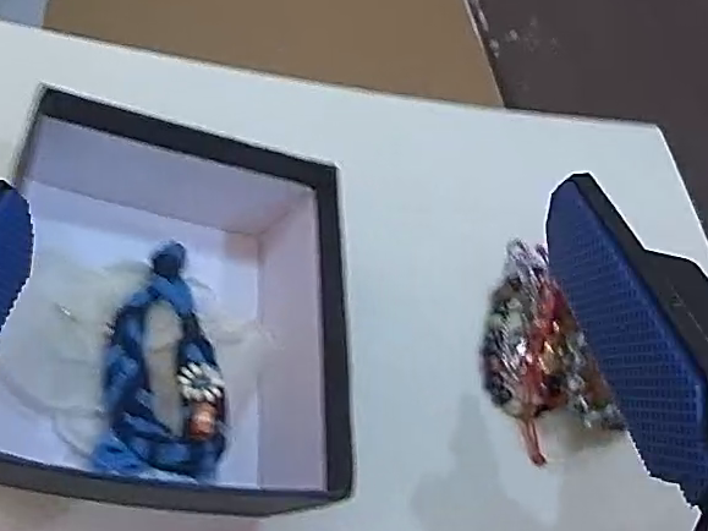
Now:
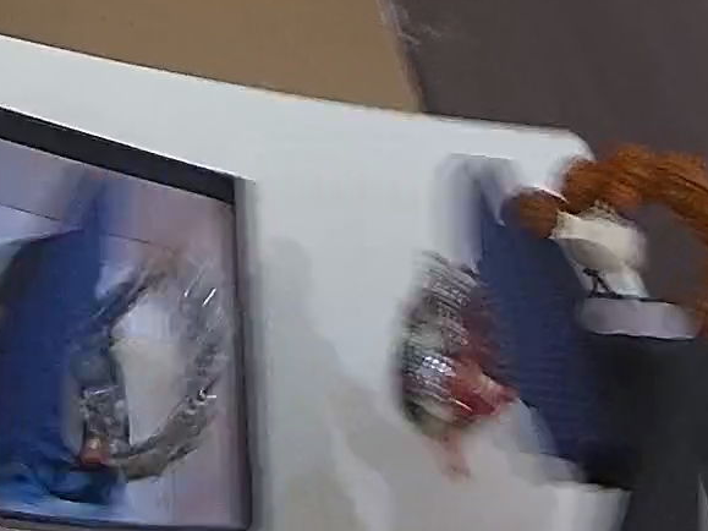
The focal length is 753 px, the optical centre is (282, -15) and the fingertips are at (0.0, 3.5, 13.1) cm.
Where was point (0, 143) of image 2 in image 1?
[98, 135]
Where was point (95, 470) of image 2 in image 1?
[194, 444]
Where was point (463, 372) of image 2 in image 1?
[543, 354]
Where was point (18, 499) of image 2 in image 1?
[119, 468]
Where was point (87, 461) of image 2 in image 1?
[189, 434]
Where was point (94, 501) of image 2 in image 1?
[191, 473]
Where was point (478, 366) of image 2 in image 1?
[555, 348]
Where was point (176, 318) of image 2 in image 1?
[269, 301]
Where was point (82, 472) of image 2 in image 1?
[180, 445]
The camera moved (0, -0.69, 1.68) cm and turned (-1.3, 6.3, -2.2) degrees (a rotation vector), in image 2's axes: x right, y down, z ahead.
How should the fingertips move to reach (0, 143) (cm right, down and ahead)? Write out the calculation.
Same point in image 1: (98, 135)
Lens distortion: too large to triangulate
Estimated depth: about 21.6 cm
Right of the camera: about -8.7 cm
Down from the camera: about 4.8 cm
From the fingertips = (right, down, depth) - fingertips = (-8.7, 4.8, 21.6) - (0.0, 3.5, 13.1) = (-8.7, 1.3, 8.5) cm
Between the fingers? no
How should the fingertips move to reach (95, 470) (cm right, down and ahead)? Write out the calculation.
Same point in image 1: (194, 444)
Lens distortion: too large to triangulate
Estimated depth: about 17.8 cm
Right of the camera: about -5.4 cm
Down from the camera: about 13.9 cm
From the fingertips = (right, down, depth) - fingertips = (-5.4, 13.9, 17.8) - (0.0, 3.5, 13.1) = (-5.4, 10.4, 4.7) cm
Between the fingers? no
